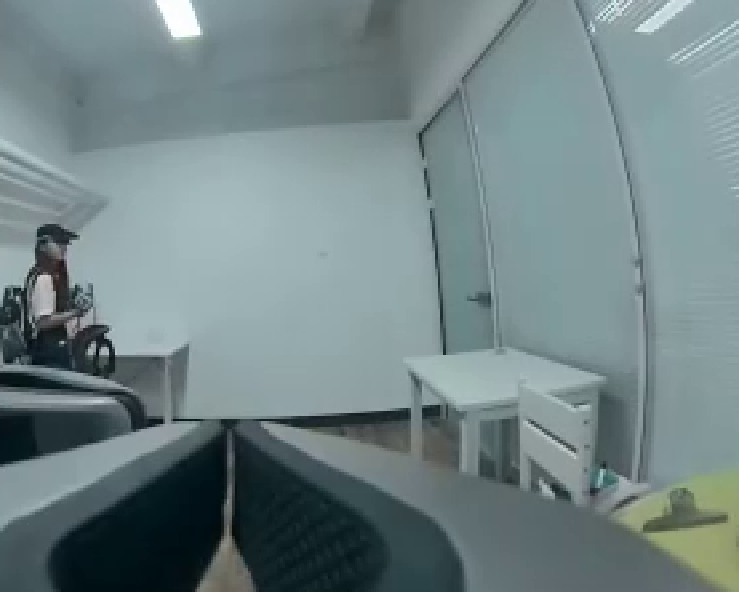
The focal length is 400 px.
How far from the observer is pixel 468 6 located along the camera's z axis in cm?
222.1

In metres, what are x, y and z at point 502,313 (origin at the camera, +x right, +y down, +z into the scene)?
(0.805, 0.113, 2.564)

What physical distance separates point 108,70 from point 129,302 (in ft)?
7.60

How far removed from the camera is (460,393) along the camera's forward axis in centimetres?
169.7

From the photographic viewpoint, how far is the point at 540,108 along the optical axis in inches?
75.51

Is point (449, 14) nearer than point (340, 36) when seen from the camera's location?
Yes

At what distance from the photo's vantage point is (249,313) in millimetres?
3297

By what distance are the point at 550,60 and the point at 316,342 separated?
258.8cm

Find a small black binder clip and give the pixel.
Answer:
[678, 510]

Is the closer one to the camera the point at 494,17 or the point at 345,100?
the point at 494,17

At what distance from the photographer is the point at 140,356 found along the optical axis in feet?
8.73

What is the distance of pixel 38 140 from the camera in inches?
91.92

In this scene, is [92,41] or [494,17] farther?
[92,41]

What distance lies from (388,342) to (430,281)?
632 mm

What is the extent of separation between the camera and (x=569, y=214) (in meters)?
1.88

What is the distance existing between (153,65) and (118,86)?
412 mm

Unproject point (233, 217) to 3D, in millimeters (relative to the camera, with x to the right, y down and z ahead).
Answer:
(-1133, -659, 3245)

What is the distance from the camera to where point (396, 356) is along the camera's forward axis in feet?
11.69
